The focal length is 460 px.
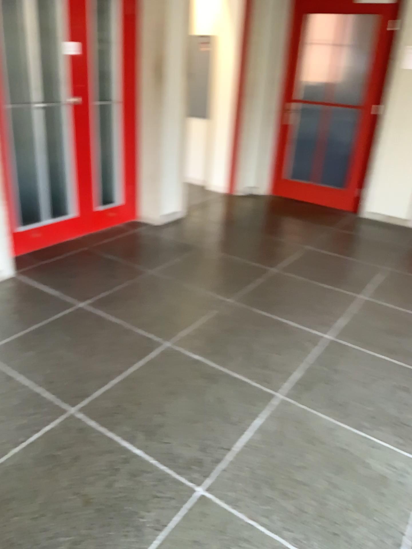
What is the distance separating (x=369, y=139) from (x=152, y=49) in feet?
8.06

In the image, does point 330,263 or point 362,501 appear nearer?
point 362,501

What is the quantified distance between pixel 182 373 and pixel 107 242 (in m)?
1.87

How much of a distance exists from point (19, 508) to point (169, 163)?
10.8 feet

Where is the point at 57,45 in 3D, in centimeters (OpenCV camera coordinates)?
(-105, -161, 326)

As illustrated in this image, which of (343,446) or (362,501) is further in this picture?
(343,446)

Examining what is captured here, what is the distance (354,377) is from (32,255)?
2445 millimetres

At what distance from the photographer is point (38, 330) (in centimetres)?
259

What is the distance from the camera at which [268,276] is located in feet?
11.4

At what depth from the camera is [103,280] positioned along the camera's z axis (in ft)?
10.5

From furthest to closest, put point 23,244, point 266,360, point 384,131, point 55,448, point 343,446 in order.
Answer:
point 384,131 > point 23,244 > point 266,360 > point 343,446 > point 55,448

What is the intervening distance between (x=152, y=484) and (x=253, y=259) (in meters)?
2.32

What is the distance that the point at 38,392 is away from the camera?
2.13 meters

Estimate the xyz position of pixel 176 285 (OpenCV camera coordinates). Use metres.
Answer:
(-0.22, 0.09, 3.23)

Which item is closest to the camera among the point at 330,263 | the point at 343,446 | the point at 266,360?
the point at 343,446

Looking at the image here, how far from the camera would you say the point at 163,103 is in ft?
13.3

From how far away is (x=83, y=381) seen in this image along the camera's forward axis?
7.25ft

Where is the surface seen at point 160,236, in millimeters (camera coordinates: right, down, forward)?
(-412, -332, 4141)

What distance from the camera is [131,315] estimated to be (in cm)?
281

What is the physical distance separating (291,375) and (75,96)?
2.61 metres

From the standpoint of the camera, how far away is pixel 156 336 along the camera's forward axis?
8.57 feet

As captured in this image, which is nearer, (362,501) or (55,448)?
(362,501)

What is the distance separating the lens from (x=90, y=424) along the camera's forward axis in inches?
77.3
